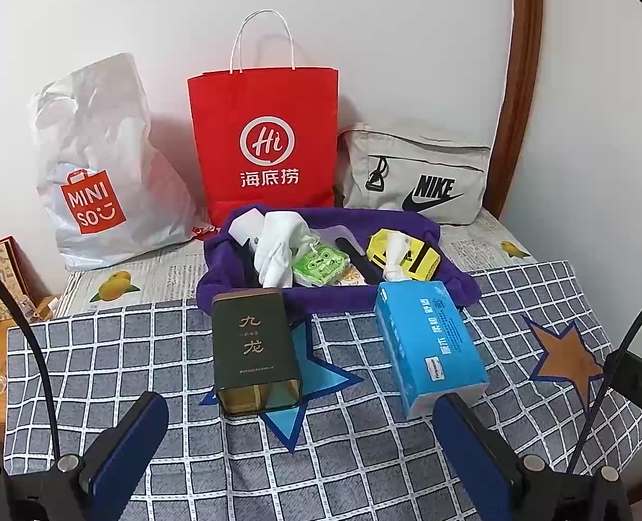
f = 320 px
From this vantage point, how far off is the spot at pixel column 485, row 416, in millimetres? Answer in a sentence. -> The camera sees the spot at pixel column 485, row 416 at a depth of 292 mm.
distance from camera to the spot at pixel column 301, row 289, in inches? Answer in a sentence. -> In this image, the depth of the spot at pixel column 301, row 289 is roughly 15.1 in.
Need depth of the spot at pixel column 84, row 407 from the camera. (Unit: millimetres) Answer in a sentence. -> The spot at pixel column 84, row 407 is at a depth of 262 mm.
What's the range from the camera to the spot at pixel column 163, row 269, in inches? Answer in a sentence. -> From the viewpoint of this photo, the spot at pixel column 163, row 269 is 18.1 in away.
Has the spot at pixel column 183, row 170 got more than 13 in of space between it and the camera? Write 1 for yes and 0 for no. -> 1
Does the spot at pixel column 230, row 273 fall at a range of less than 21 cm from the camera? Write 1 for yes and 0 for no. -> 0
